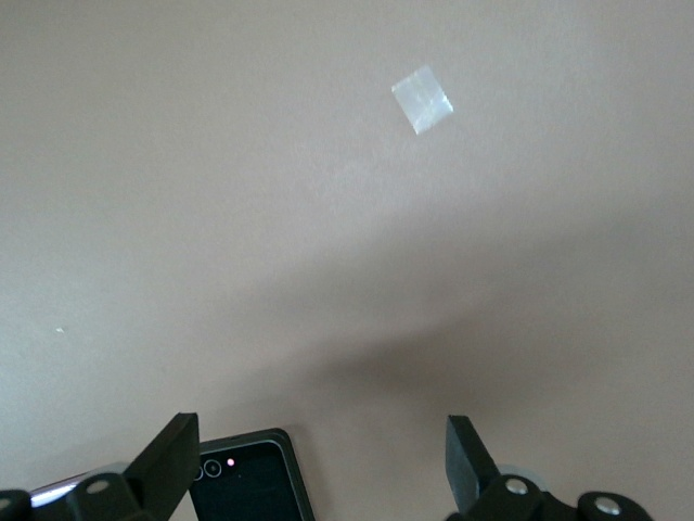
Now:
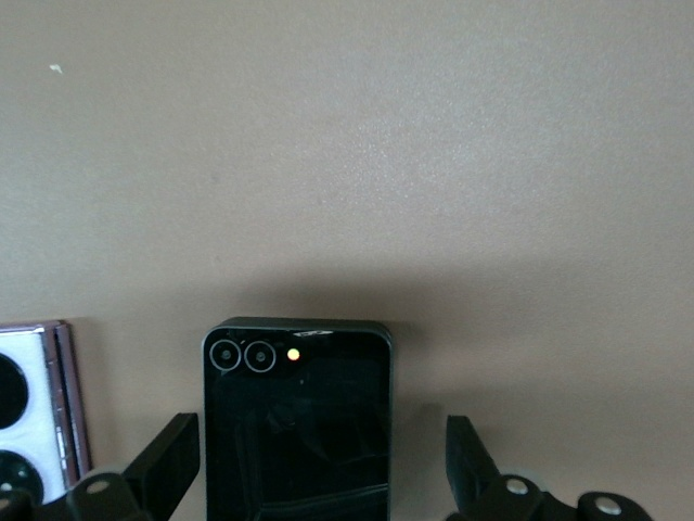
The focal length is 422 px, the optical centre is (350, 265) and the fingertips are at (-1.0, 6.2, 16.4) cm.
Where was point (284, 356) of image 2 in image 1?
[226, 464]
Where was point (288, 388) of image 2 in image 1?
[232, 481]
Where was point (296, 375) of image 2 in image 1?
[235, 473]
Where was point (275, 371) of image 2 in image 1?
[223, 474]
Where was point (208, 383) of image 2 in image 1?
[192, 488]
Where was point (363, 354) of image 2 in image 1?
[268, 454]
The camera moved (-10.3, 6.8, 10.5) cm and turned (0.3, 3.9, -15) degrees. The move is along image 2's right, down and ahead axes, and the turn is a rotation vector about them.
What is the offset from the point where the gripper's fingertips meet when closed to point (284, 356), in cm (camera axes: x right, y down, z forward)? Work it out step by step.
Match in image 1: (226, 464)
Lens distortion: small
With the camera's turn undone = (226, 464) rotated by (-0.3, -3.9, 15) degrees = (145, 428)
Parallax in x = 145 − 284 = -139 px
Pixels from centre = 145 − 350 = -205 px
Depth = (focal length × move right − pixels from centre × move ahead) ÷ parallax = (422 × (-10.3) − (-205) × 10.5) ÷ (-139) = (-4346.6 − (-2152.5)) ÷ (-139) = -2194.1 ÷ (-139) = 15.8 cm
Right of the camera = (x − centre x) × depth ÷ focal length = (284 − 350) × 15.8 ÷ 422 = -2.5 cm
Down from the camera = (y − centre y) × depth ÷ focal length = (356 − 265) × 15.8 ÷ 422 = 3.4 cm
Offset = (right, down, depth) − fingertips = (-2.5, 3.4, 15.8) − (-1.0, 6.2, 16.4) = (-1.5, -2.8, -0.6) cm
Between the fingers? no
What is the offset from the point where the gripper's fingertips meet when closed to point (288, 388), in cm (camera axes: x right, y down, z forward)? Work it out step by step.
Match in image 1: (232, 481)
Lens distortion: small
With the camera's turn undone = (232, 481) rotated by (-0.3, -3.9, 15) degrees = (146, 447)
Parallax in x = 146 − 288 = -142 px
Pixels from centre = 146 − 350 = -204 px
Depth = (focal length × move right − pixels from centre × move ahead) ÷ parallax = (422 × (-10.3) − (-204) × 10.5) ÷ (-142) = (-4346.6 − (-2142)) ÷ (-142) = -2204.6 ÷ (-142) = 15.5 cm
Right of the camera = (x − centre x) × depth ÷ focal length = (288 − 350) × 15.5 ÷ 422 = -2.3 cm
Down from the camera = (y − centre y) × depth ÷ focal length = (388 − 265) × 15.5 ÷ 422 = 4.5 cm
Offset = (right, down, depth) − fingertips = (-2.3, 4.5, 15.5) − (-1.0, 6.2, 16.4) = (-1.3, -1.7, -0.9) cm
Between the fingers? maybe
